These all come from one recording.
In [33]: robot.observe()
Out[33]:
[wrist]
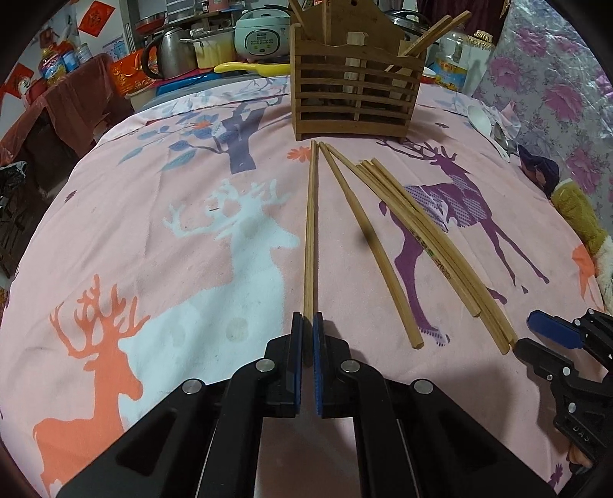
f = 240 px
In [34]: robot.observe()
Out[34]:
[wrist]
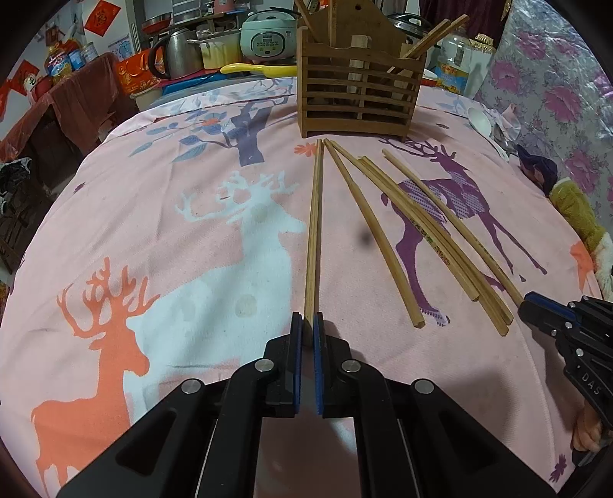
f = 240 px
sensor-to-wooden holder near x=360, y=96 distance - 8.5 inches
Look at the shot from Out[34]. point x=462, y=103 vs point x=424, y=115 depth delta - 3.5 inches
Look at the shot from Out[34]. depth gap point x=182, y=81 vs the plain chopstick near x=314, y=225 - 16.3 inches
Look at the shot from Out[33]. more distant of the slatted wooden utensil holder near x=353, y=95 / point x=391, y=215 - the slatted wooden utensil holder near x=353, y=95
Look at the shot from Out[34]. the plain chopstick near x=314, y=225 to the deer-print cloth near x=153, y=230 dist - 5.0 inches
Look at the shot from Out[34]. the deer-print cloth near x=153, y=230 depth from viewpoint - 6.2 inches
